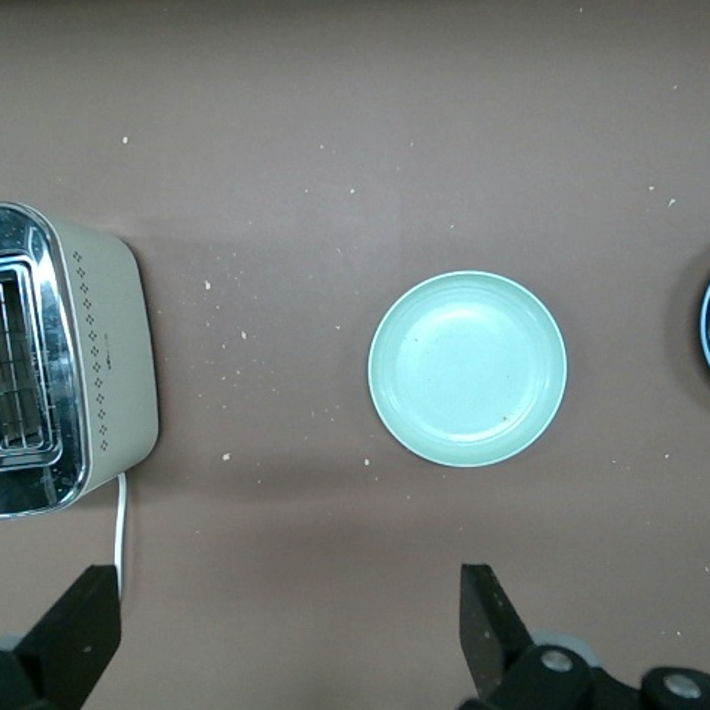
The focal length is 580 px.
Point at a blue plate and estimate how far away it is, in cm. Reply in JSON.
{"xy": [467, 351], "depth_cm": 59.7}
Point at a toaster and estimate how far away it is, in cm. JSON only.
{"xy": [46, 288], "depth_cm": 44.0}
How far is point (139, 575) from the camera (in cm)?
63.9
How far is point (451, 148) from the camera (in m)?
0.591
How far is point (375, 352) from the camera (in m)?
0.590
